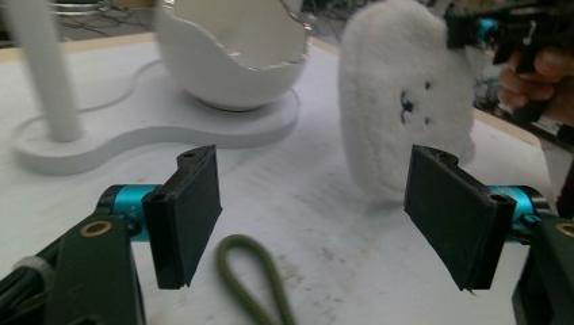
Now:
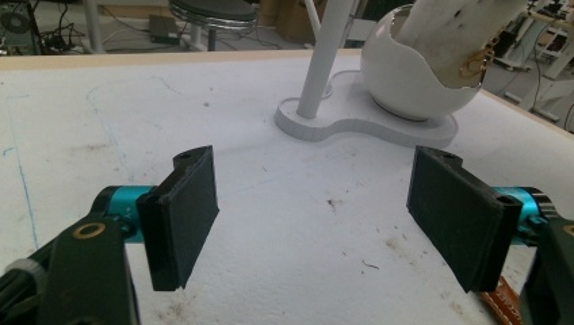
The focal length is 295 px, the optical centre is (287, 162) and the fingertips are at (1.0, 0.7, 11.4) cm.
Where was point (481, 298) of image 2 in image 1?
out of view
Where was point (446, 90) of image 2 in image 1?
[259, 71]
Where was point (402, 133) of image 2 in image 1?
[219, 133]
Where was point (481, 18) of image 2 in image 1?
out of view
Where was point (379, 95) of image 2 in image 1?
[191, 88]
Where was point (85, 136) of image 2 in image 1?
out of view
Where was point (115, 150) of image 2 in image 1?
out of view
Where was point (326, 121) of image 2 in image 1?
[99, 139]
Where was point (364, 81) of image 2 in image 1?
[171, 73]
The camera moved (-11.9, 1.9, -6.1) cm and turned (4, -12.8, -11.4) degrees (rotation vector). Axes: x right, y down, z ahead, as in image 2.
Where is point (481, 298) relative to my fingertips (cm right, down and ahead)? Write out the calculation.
Match in image 1: out of view, so can't triangulate
Depth ≈ 18.7 cm
Right of the camera ≈ 12.5 cm
Down from the camera ≈ 8.7 cm
Offset = (right, down, depth) - fingertips = (12.5, 8.7, 18.7) - (1.0, 0.7, 11.4) = (11.5, 8.0, 7.3) cm
Is that point where the fingertips would close? no
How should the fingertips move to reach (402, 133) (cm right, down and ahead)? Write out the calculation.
Match in image 1: (219, 133)
Lens distortion: small
Without the rotation = (219, 133) rotated by (-4, 12.8, 11.4) degrees = (291, 148)
Shift in x = 291 - 402 = -111 px
Pixels from centre = 291 - 287 = 4 px
Depth = (focal length * move right - pixels from centre * move ahead) / shift = (295 * (-11.9) - 4 * (-6.1)) / (-111) = (-3510.5 - (-24.4)) / (-111) = -3486.1 / (-111) = 31.4 cm
Right of the camera ≈ 12.4 cm
Down from the camera ≈ -3.1 cm
Offset = (right, down, depth) - fingertips = (12.4, -3.1, 31.4) - (1.0, 0.7, 11.4) = (11.4, -3.8, 20.0) cm
Is that point where the fingertips would close? no
